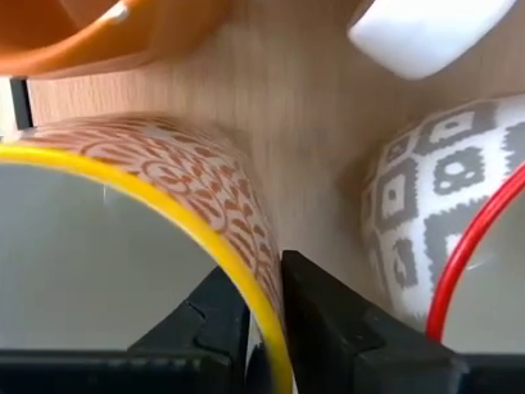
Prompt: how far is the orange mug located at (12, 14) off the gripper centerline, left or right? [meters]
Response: left by 0.076 m

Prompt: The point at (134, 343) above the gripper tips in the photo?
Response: no

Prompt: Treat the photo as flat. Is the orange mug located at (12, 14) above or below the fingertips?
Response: above

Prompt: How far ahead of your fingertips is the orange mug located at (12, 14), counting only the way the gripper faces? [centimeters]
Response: 3.7 cm

